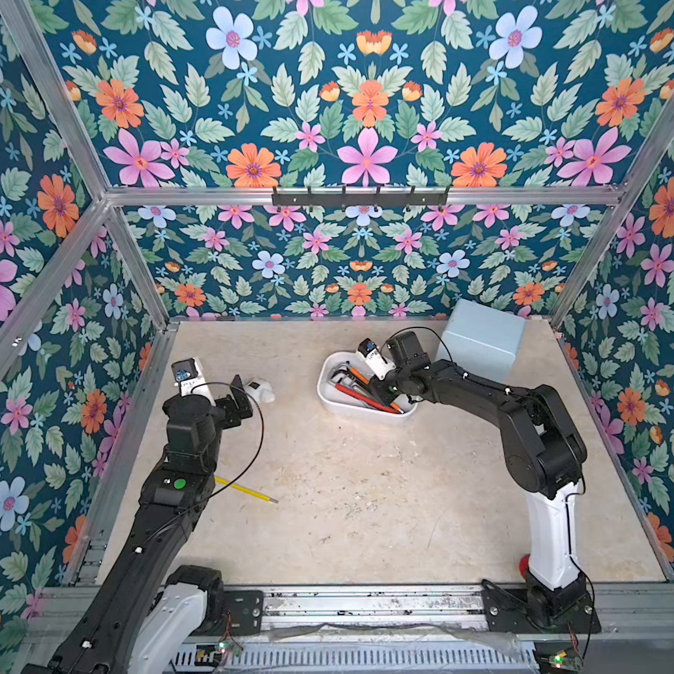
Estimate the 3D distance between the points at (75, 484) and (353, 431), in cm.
61.8
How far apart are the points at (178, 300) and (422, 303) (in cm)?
72.3
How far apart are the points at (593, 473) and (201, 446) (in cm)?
85.7
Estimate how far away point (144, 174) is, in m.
0.923
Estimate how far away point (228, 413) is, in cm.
70.1
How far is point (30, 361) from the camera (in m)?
0.763
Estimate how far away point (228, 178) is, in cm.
93.2
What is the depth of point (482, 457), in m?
0.956
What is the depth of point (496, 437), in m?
0.986
